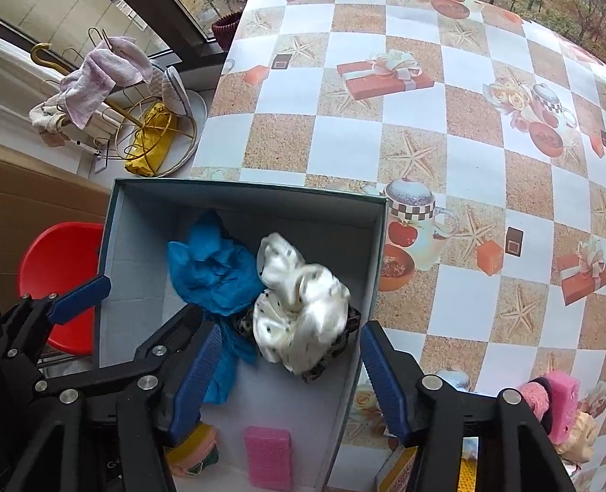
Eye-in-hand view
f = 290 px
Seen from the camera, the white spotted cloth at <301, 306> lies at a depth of 179 millimetres.
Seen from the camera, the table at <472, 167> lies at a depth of 233 millimetres.
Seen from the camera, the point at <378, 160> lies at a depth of 252 millimetres.
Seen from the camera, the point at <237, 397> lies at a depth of 251 millimetres.
